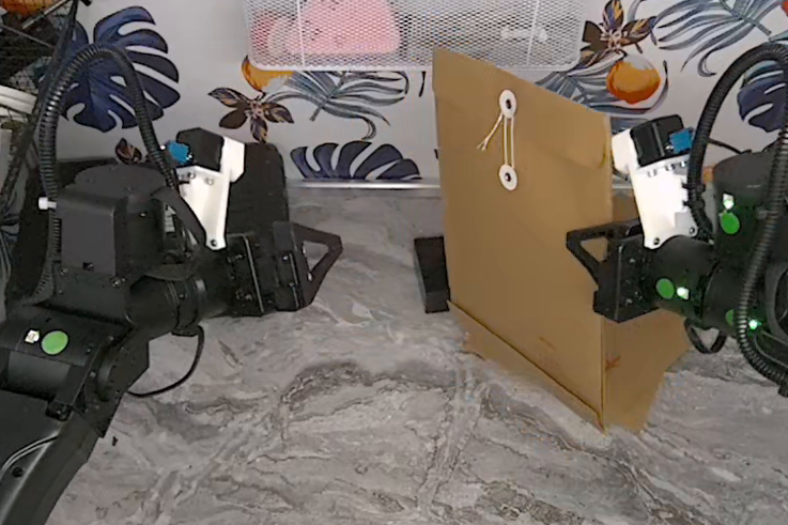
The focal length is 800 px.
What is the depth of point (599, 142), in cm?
60.7
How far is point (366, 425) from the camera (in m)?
0.988
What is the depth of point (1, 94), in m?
0.837
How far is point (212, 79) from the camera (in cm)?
111.5
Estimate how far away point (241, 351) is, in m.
1.055
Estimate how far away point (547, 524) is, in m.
0.911
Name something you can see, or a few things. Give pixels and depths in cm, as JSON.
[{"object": "pink triangle item", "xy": [350, 12], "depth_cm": 92.7}]
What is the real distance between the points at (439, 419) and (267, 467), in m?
0.218
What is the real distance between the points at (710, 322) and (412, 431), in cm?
49.7
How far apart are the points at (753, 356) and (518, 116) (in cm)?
29.6
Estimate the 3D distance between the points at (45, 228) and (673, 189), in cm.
86.9
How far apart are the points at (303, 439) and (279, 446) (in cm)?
2.9
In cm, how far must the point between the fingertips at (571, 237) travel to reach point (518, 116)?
11.5
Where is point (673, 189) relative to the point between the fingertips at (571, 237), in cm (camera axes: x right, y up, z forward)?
5.0, 3.0, -10.5
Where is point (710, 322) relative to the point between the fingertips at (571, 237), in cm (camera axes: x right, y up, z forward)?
6.4, -6.5, -13.7
